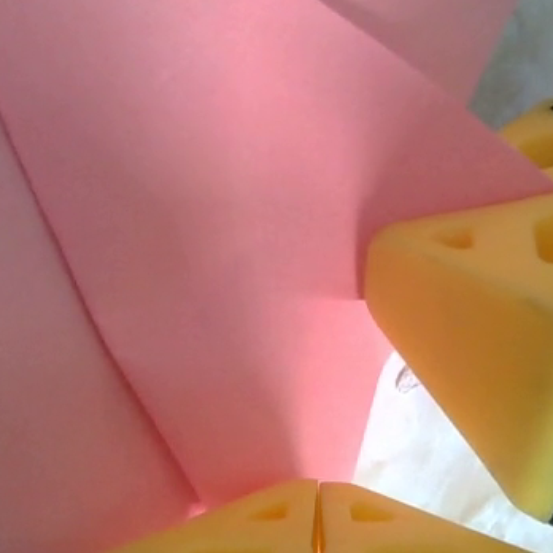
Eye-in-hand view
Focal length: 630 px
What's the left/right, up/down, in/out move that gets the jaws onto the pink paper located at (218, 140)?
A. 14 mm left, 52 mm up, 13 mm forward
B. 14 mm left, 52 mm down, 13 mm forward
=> A.
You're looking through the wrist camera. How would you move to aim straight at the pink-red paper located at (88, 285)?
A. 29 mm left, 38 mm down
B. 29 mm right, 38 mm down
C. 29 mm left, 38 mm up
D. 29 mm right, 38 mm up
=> C.
